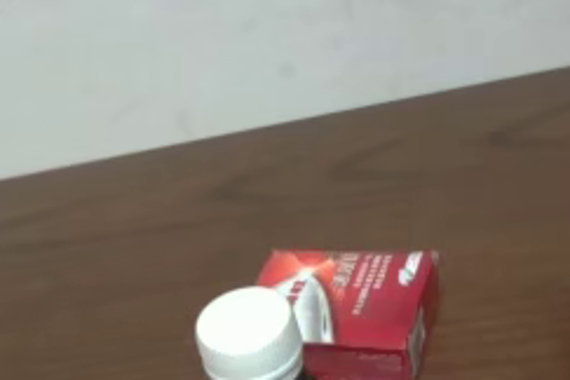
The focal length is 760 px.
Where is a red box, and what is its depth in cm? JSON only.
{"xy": [362, 294], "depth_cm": 35.0}
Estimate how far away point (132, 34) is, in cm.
55.9
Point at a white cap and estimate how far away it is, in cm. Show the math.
Position in the image: (247, 324)
Edge pixels: (201, 359), (297, 327)
Size in the image = sqrt((297 - 201)**2 + (359 - 327)**2) = 101 px
Actual size ~ 2.9 cm
Depth = focal length * actual size / size in the image = 760 * 2.9 / 101 = 21.8 cm
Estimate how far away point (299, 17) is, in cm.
56.8
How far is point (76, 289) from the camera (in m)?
0.46
